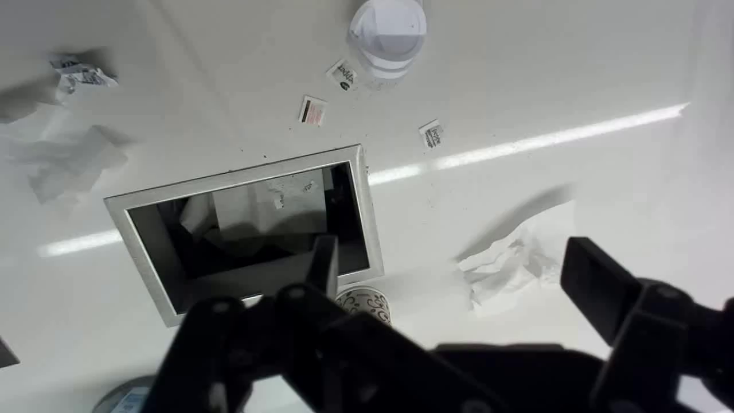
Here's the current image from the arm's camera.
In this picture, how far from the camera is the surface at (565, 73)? 48.6 cm
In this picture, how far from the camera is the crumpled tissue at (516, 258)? 56.2 cm
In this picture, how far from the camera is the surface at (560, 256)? 58.6 cm
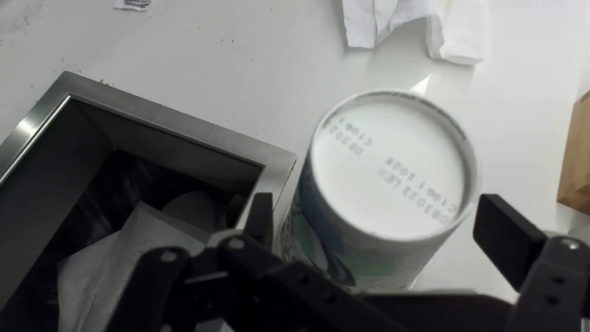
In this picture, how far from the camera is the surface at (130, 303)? 9.0 cm
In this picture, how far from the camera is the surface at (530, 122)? 27.7 cm
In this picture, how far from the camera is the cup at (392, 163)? 12.9 cm
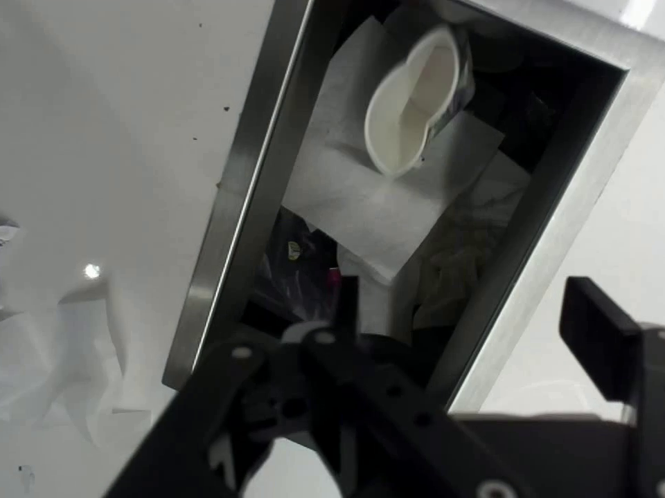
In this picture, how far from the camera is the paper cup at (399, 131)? 41.5 cm
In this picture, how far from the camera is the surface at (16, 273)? 33.5 cm
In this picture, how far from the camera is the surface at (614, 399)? 12.9 cm
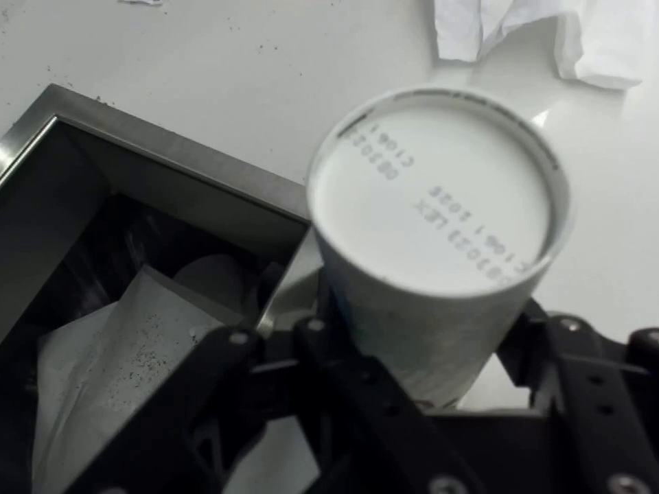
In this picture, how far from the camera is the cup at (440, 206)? 10.1 cm
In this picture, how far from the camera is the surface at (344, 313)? 12.3 cm
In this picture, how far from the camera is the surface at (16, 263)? 27.9 cm
